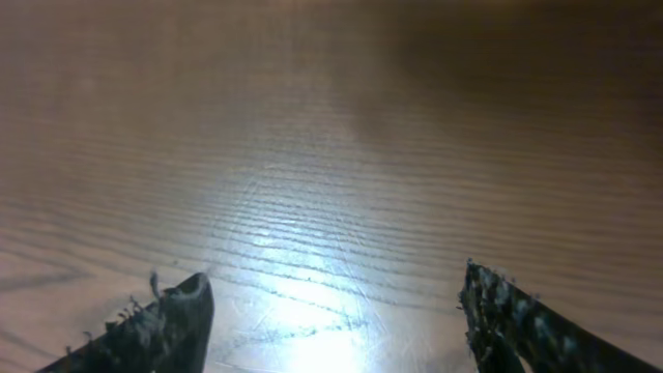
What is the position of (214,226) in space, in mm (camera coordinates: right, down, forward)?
(-70, 26, 208)

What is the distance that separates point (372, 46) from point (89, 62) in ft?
0.554

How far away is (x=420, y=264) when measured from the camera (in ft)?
0.638

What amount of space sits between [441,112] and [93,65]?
0.206 metres

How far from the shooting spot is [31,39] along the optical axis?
203mm

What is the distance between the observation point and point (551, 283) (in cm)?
18.6

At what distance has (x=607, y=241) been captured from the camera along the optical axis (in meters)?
0.178

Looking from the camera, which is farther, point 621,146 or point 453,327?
point 453,327

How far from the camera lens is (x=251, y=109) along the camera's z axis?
19.2 cm

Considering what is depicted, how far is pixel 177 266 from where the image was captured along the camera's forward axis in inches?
8.51

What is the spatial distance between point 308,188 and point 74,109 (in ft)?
0.508

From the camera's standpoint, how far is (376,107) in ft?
0.600

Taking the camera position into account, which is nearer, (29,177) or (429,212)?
(429,212)

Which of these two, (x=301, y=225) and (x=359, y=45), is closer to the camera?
(x=359, y=45)

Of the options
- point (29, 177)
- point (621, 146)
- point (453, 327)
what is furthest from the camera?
point (29, 177)

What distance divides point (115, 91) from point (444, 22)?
0.632 feet

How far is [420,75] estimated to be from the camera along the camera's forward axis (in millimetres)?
177

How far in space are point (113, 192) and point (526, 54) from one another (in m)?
0.252

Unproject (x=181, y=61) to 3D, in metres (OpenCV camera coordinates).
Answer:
(-0.085, -0.071, 0.193)

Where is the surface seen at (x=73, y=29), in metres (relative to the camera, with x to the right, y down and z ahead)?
(-0.152, -0.093, 0.198)

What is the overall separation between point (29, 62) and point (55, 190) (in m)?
0.080

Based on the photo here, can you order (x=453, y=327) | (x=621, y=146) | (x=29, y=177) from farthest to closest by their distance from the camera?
(x=29, y=177)
(x=453, y=327)
(x=621, y=146)

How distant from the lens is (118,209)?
8.46 inches
